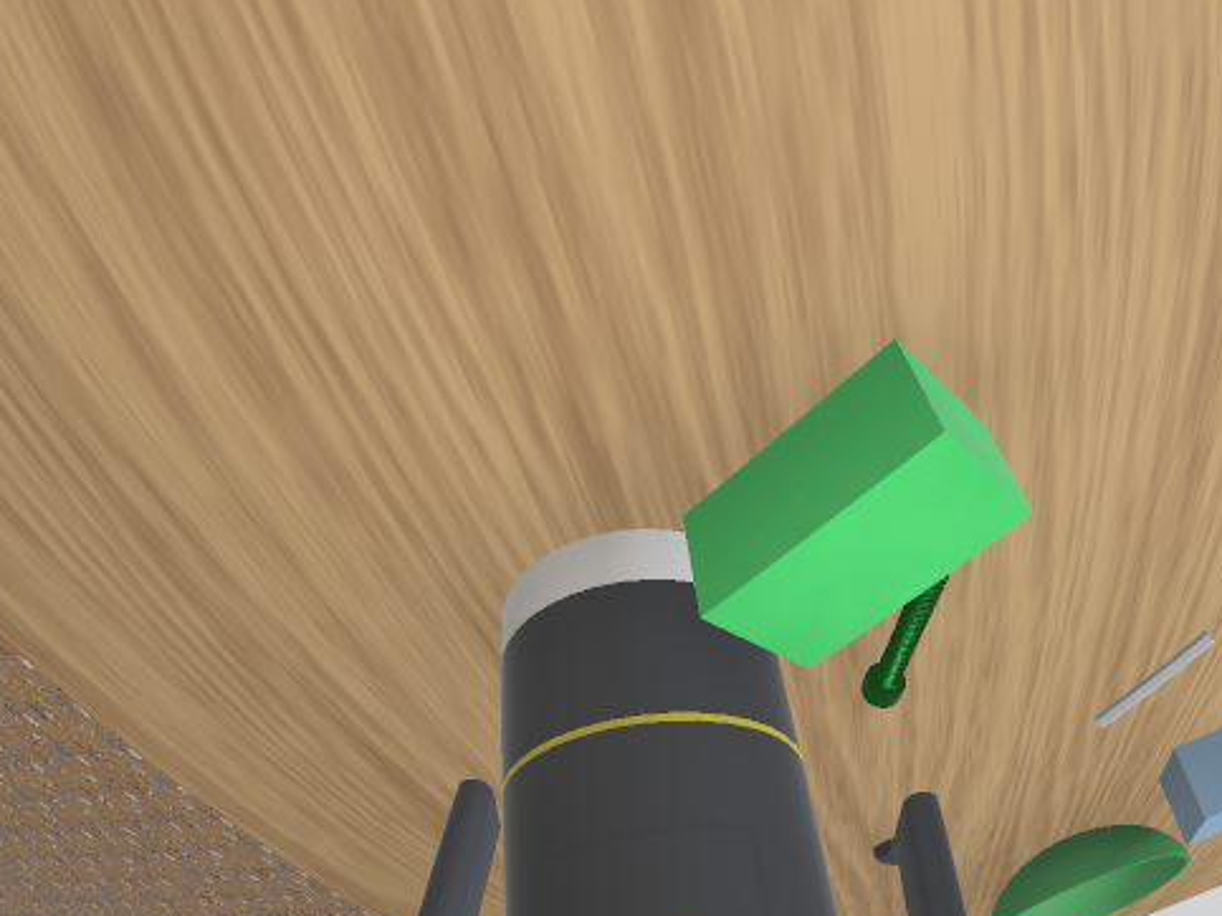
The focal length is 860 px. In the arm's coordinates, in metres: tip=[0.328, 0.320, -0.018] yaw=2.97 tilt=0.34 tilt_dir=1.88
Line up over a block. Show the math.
Block: pixel (851, 512)
Spot straight below the gripper: (651, 505)
Offset right in the picture ≈ 0.035 m
Offset up in the picture ≈ 0.022 m
Picture right, in the arm's axes = (cos(yaw), sin(yaw)) = (cos(2.97), sin(2.97)) = (-0.985, 0.171)
Picture up, in the arm's axes = (-sin(yaw), cos(yaw)) = (-0.171, -0.985)
Move = offset right · picture right + offset up · picture up = 0.035 · (-0.985, 0.171) + 0.022 · (-0.171, -0.985) = (-0.038, -0.016) m
Goal = tip + move = (0.328, 0.320) + (-0.038, -0.016) = (0.290, 0.304) m
Distance to move = √((-0.038)² + (-0.016)²) = 0.041 m
Lined up already (within 0.02 m)? 0.041 ≥ 0.02, so no
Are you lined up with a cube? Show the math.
Cube: pixel (1215, 783)
Spot straight below the gripper: (651, 505)
Offset right in the picture ≈ 0.251 m
Offset up in the picture ≈ -0.189 m
Picture right, in the arm's axes = (cos(yaw), sin(yaw)) = (cos(2.97), sin(2.97)) = (-0.985, 0.171)
Picture up, in the arm's axes = (-sin(yaw), cos(yaw)) = (-0.171, -0.985)
Move = offset right · picture right + offset up · picture up = 0.251 · (-0.985, 0.171) + (-0.189) · (-0.171, -0.985) = (-0.215, 0.229) m
Goal = tip + move = (0.328, 0.320) + (-0.215, 0.229) = (0.113, 0.549) m
Distance to move = √((-0.215)² + 0.229²) = 0.314 m
Lined up (within 0.02 m)? 0.314 ≥ 0.02, so no
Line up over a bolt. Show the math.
Bolt: pixel (889, 671)
Spot straight below the gripper: (651, 505)
Offset right in the picture ≈ 0.064 m
Offset up in the picture ≈ -0.067 m
Picture right, in the arm's axes = (cos(yaw), sin(yaw)) = (cos(2.97), sin(2.97)) = (-0.985, 0.171)
Picture up, in the arm's axes = (-sin(yaw), cos(yaw)) = (-0.171, -0.985)
Move = offset right · picture right + offset up · picture up = 0.064 · (-0.985, 0.171) + (-0.067) · (-0.171, -0.985) = (-0.052, 0.077) m
Goal = tip + move = (0.328, 0.320) + (-0.052, 0.077) = (0.276, 0.397) m
Distance to move = √((-0.052)² + 0.077²) = 0.093 m
Lined up already (within 0.02 m)? 0.093 ≥ 0.02, so no
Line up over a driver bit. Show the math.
Driver bit: pixel (1154, 679)
Spot straight below the gripper: (651, 505)
Offset right in the picture ≈ 0.184 m
Offset up in the picture ≈ -0.113 m
Picture right, in the arm's axes = (cos(yaw), sin(yaw)) = (cos(2.97), sin(2.97)) = (-0.985, 0.171)
Picture up, in the arm's axes = (-sin(yaw), cos(yaw)) = (-0.171, -0.985)
Move = offset right · picture right + offset up · picture up = 0.184 · (-0.985, 0.171) + (-0.113) · (-0.171, -0.985) = (-0.162, 0.143) m
Goal = tip + move = (0.328, 0.320) + (-0.162, 0.143) = (0.166, 0.463) m
Distance to move = √((-0.162)² + 0.143²) = 0.216 m
Lined up already (within 0.02 m)? 0.216 ≥ 0.02, so no
